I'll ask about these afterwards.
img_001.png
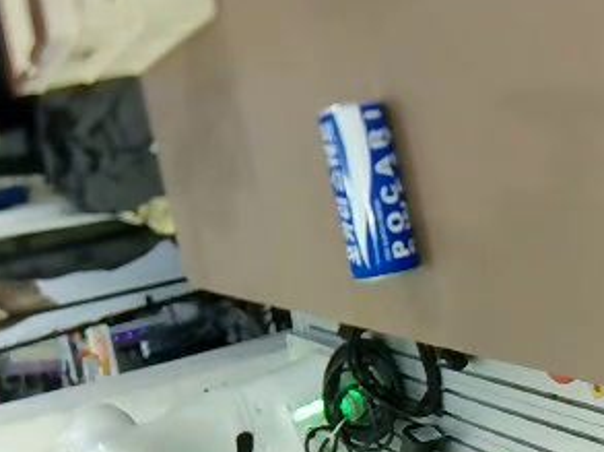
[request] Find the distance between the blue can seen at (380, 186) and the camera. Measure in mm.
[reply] 540 millimeters
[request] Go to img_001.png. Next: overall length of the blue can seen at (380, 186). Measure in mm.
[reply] 130 millimeters
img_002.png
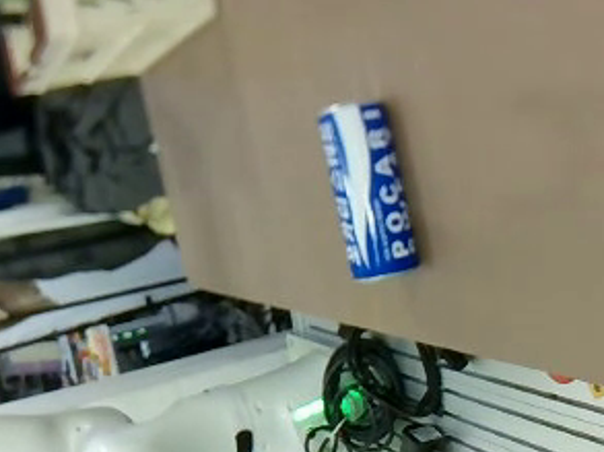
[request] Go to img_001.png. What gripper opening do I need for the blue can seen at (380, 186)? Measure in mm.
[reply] 51 millimeters
